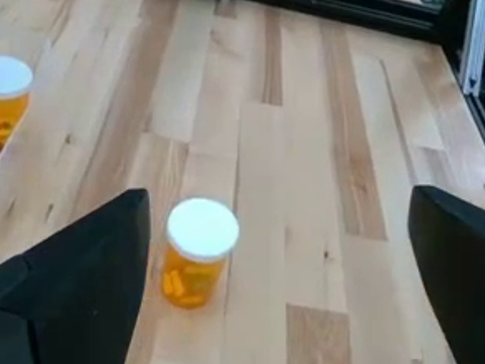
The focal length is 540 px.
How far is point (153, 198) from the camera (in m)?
0.43
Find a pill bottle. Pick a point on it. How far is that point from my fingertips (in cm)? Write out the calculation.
Where the fingertips would meet: at (286, 212), depth: about 11.0 cm
Pill bottle: at (201, 223), depth: about 33.8 cm
Forward = object depth - fingertip depth = 33.8 - 11.0 = 22.8 cm
Right of the fingertips: about -3.2 cm
Down from the fingertips: about 4.7 cm
Straight-line distance = sqrt(forward^2 + right^2 + down^2) = sqrt(22.8^2 + (-3.2)^2 + 4.7^2) = 23.5 cm
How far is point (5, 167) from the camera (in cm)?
39.0
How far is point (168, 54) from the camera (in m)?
0.59
